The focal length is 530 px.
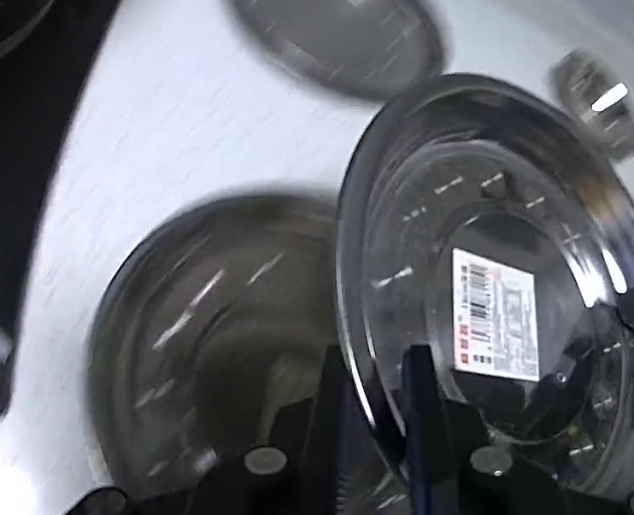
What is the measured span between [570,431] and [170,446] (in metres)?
0.158

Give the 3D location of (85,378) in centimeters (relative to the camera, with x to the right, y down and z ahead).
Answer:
(-9.9, 5.2, 20.4)

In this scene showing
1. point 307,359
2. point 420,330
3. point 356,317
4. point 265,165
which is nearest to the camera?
point 356,317

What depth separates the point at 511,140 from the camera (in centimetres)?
18.4

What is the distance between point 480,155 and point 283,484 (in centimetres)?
13.9

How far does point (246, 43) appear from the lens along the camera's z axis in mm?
314

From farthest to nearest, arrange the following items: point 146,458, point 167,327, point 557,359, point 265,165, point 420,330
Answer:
point 265,165 → point 167,327 → point 146,458 → point 557,359 → point 420,330

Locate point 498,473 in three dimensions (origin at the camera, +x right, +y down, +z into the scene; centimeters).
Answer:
(2.8, 3.6, 7.7)

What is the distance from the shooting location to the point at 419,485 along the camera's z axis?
81 millimetres

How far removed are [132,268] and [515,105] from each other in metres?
0.174

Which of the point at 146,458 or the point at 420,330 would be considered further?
the point at 146,458

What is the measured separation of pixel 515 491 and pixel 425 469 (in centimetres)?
1.7

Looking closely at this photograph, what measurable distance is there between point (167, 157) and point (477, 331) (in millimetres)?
179

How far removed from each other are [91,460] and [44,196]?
0.392 ft

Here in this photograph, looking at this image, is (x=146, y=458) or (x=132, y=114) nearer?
(x=146, y=458)

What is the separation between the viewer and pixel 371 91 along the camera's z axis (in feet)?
1.142

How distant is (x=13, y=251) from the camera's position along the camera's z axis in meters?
0.204

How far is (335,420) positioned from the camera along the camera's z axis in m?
0.096

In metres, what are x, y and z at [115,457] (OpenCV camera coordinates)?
(-0.083, 0.081, 0.194)

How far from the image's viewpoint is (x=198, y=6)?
1.014ft

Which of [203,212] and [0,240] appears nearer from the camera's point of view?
[0,240]

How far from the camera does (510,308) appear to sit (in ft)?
0.567

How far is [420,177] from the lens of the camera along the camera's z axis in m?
0.163
